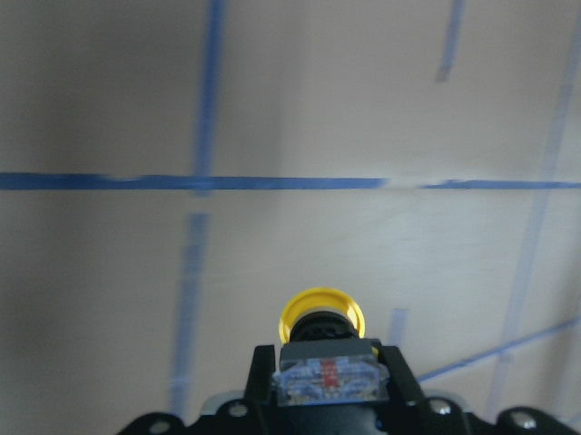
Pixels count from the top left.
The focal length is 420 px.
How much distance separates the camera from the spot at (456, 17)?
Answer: Approximately 40.9 cm.
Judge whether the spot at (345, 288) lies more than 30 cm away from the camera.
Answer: Yes.
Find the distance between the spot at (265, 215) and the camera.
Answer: Approximately 38.2 cm.
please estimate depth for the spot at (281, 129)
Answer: Approximately 37.1 cm.
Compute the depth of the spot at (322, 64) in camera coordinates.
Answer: Approximately 36.9 cm.
